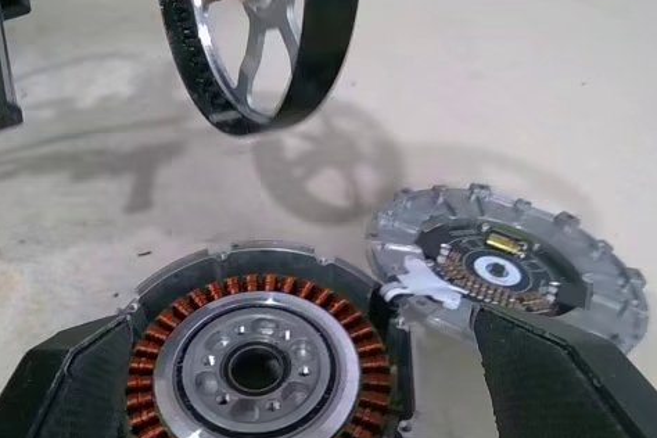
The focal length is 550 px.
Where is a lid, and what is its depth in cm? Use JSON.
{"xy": [506, 270], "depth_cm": 15.7}
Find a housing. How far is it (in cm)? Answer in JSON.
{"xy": [258, 372], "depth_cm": 13.4}
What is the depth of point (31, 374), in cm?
7.3
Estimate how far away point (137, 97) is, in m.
0.26
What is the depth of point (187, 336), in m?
0.14
